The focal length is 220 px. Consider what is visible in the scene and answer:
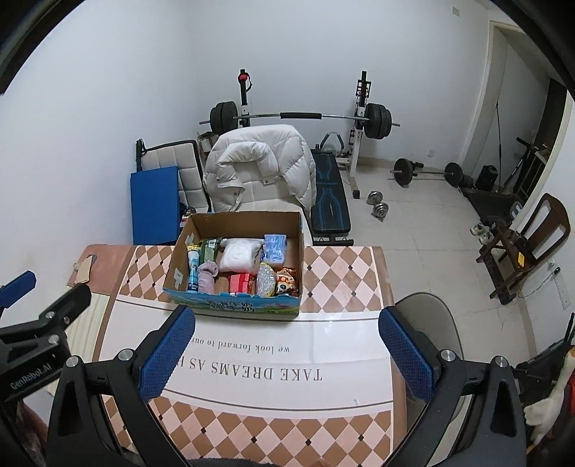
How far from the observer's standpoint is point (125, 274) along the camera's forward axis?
0.62 meters

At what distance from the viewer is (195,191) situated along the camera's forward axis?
119.2 centimetres

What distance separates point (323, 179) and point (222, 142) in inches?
40.45

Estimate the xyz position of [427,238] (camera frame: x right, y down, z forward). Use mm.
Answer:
(1192, -46, 1605)

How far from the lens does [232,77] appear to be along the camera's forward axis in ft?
5.12

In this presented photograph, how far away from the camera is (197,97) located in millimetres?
1613

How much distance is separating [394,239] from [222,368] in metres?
1.56

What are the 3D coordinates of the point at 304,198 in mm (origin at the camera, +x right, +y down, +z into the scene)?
(96, -249, 1199)

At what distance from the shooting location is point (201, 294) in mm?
460

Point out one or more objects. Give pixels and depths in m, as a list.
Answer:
- table [341,272]: 0.616 m
- cardboard box [171,266]: 0.521 m
- white folded cloth [238,253]: 0.591 m
- red pack [241,282]: 0.556 m
- blue tissue pack [274,245]: 0.619 m
- white jacket [258,161]: 1.086 m

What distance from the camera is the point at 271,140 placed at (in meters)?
1.04

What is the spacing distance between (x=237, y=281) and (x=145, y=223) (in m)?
0.84

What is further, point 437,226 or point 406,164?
point 406,164

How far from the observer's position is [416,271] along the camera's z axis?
1.41 m

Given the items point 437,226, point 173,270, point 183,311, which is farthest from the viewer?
point 437,226

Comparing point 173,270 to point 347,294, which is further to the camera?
point 347,294

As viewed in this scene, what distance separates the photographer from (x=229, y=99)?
1734mm

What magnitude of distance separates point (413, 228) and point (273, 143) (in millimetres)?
1372
